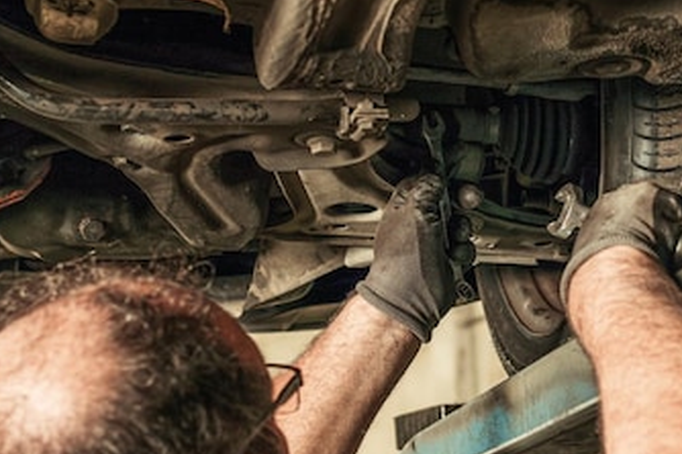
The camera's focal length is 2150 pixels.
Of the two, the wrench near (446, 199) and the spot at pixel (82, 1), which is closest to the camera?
The spot at pixel (82, 1) is nearer the lens.
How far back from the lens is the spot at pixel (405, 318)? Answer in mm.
I'd say 2032 mm.
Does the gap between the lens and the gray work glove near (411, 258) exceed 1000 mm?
yes
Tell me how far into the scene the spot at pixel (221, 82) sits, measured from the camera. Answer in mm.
The camera is 1961 mm from the spot at pixel (221, 82).
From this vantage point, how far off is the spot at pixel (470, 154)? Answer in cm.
It's roughly 216.4 cm from the lens.
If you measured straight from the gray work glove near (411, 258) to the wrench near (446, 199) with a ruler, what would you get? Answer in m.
Roughly 0.104 m in a straight line.
